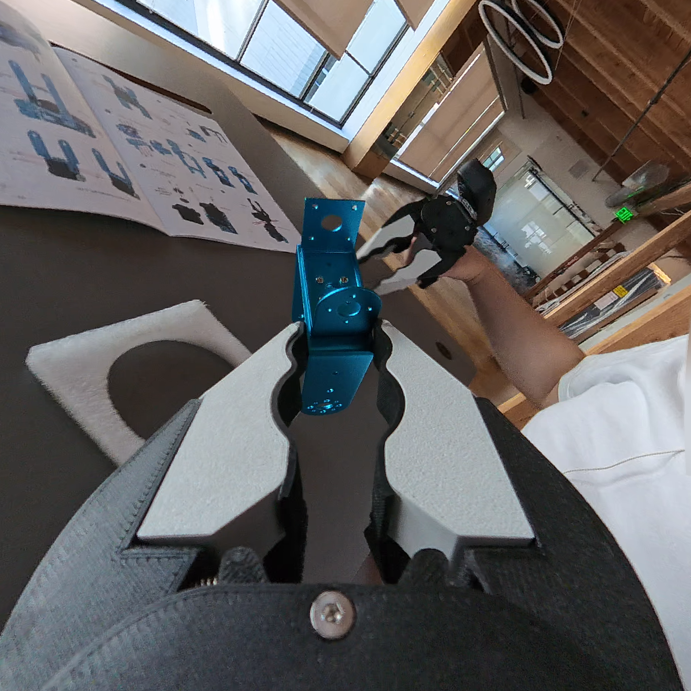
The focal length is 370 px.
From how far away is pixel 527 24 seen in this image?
2.67 m

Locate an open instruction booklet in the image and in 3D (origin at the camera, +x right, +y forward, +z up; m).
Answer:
[47,123], at (-0.238, 0.300, 0.177)

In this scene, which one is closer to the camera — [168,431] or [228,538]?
[228,538]

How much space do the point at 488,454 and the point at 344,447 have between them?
0.23 meters

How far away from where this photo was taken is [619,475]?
0.25 m

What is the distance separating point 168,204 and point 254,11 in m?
4.77

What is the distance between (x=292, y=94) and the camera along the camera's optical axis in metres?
4.98

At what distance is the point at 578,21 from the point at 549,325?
677.6 cm

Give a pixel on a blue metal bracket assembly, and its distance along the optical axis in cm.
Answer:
[332,299], 12.1 cm

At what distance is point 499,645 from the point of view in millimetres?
46

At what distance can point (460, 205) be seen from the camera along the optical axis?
0.47 meters

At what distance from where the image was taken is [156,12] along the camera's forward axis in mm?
3255

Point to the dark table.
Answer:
[47, 299]

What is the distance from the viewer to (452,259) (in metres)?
0.47

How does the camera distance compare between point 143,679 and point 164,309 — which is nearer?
point 143,679

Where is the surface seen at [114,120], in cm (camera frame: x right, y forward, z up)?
(-23.8, 38.7, 23.1)

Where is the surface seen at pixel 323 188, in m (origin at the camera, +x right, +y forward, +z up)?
(-0.267, 4.502, 1.879)

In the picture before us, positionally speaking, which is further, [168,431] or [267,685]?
[168,431]

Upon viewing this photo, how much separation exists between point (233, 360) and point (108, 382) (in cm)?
8.4

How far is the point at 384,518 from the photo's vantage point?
0.251ft
